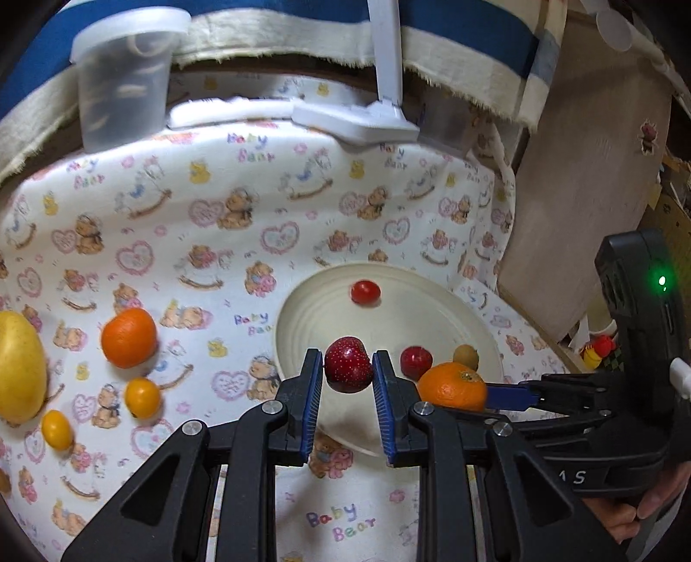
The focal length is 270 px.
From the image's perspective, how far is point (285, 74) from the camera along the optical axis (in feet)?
0.716

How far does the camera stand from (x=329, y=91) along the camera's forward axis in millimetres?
253

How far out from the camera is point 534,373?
9.63 inches

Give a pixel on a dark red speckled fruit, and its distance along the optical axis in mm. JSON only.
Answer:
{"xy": [348, 365], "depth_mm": 112}

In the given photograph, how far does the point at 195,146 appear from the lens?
14.5cm

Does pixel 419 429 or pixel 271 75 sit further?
pixel 271 75

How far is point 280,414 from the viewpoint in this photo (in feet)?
0.249

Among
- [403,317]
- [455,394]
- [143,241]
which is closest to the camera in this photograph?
[455,394]

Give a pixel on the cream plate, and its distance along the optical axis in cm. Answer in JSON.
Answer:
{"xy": [302, 311], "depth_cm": 22.4}

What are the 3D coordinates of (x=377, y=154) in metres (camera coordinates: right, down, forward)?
(0.030, -0.121, 0.216)

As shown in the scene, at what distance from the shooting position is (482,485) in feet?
0.179

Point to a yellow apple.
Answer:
(19, 366)

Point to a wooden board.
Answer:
(574,194)

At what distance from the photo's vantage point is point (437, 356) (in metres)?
0.224

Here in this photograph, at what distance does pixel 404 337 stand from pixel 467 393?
0.099 meters

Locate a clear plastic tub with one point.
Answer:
(123,87)

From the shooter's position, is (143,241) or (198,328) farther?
(198,328)

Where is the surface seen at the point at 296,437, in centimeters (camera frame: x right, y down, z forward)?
(-1.5, 4.5, 7.0)

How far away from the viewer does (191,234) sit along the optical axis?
0.185m

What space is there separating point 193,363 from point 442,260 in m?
0.292

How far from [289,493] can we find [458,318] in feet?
0.720

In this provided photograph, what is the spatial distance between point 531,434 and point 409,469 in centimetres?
9.5
